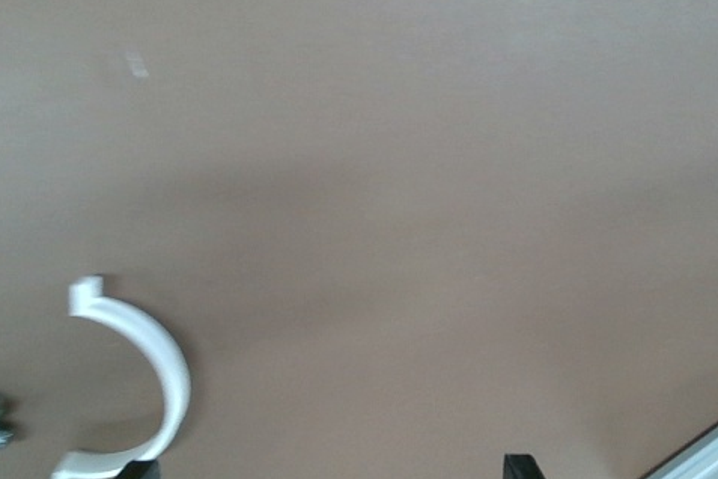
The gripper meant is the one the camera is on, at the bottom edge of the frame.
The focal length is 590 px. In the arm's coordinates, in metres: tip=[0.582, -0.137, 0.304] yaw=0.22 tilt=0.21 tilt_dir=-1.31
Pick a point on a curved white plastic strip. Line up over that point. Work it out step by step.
Curved white plastic strip: at (176, 383)
Spot straight below the gripper: (354, 217)
Error right in the picture ≈ -0.150 m
Error up in the picture ≈ -0.133 m
Picture right, in the arm's axes = (cos(yaw), sin(yaw)) = (cos(0.22), sin(0.22)) = (0.976, 0.218)
Picture up, in the arm's axes = (-sin(yaw), cos(yaw)) = (-0.218, 0.976)
Move = error right · picture right + error up · picture up = -0.150 · (0.976, 0.218) + (-0.133) · (-0.218, 0.976) = (-0.117, -0.163) m
Goal = tip + move = (0.582, -0.137) + (-0.117, -0.163) = (0.465, -0.300) m
Distance to move = √((-0.117)² + (-0.163)²) = 0.201 m
Lined up before moving (within 0.02 m)? 0.201 ≥ 0.02, so no
